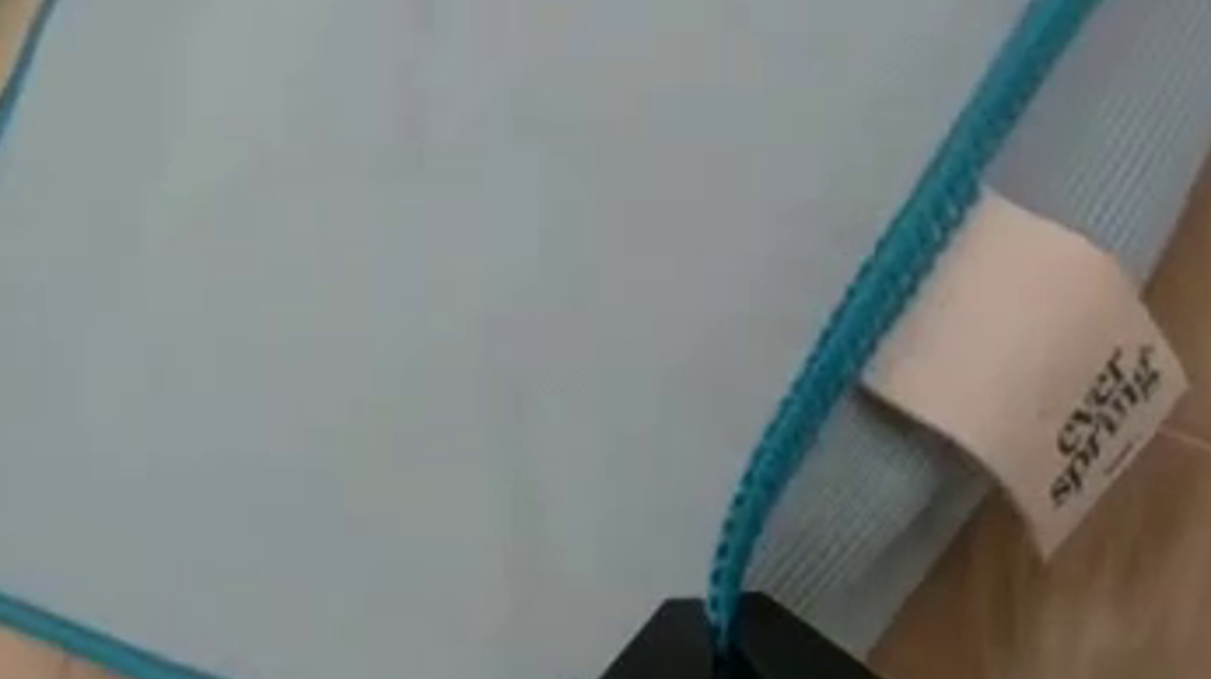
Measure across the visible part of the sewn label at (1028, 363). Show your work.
True span: about 3.1 cm
Endpoints: (927, 277), (1135, 454)
Span in pixels = sqrt((1135 - 927)^2 + (454 - 277)^2) = 273 px
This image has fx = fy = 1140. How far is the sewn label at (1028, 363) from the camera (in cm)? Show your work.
Depth = focal length * true span / span in pixels = 1140 * 3.1 / 273 = 12.9 cm
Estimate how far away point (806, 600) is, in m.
0.131
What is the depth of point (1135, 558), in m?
0.129
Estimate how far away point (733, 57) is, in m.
0.179
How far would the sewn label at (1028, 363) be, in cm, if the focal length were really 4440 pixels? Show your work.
Depth = focal length * true span / span in pixels = 4440 * 3.1 / 273 = 50.4 cm
